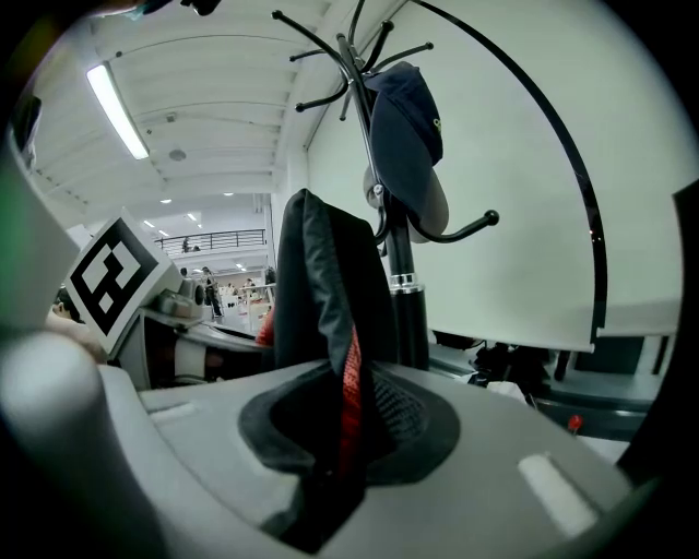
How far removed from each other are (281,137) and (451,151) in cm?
219.0

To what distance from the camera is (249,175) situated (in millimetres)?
2278

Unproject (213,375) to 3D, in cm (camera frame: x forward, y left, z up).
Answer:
(8.6, 9.6, -6.8)

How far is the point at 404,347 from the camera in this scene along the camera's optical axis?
19.3 cm

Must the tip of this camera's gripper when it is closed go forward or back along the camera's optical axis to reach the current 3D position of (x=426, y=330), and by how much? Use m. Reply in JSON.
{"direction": "forward", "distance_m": 0.094}

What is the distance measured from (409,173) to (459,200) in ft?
1.38

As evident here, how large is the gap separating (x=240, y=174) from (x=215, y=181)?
441 millimetres

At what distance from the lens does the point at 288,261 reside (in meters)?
0.11

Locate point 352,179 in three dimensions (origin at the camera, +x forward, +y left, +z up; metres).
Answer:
(0.943, -0.007, 0.622)

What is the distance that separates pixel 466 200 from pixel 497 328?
0.39m

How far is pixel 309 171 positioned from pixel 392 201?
187.4 cm

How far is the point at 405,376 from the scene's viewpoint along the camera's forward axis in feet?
0.25

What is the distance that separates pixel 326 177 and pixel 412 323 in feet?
4.75

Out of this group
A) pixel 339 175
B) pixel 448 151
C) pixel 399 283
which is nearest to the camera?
pixel 399 283

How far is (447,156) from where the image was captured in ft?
1.40

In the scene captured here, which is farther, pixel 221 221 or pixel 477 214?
pixel 221 221

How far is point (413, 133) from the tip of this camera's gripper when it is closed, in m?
0.21

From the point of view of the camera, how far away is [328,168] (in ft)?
3.99

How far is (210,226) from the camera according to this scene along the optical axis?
5.37 m

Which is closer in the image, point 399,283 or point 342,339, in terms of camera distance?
point 342,339

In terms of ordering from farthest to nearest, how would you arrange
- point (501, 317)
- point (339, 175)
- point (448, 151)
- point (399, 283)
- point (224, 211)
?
1. point (224, 211)
2. point (339, 175)
3. point (448, 151)
4. point (501, 317)
5. point (399, 283)

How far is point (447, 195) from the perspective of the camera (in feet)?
1.51

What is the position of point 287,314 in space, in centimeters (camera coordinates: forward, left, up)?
(10.7, 4.3, -2.5)

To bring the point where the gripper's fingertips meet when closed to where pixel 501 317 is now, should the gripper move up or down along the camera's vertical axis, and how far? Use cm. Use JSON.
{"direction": "down", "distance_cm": 5.4}

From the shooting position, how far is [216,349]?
3.25 inches

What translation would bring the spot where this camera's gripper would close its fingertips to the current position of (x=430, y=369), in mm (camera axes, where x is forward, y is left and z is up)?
(671, -439, -440)
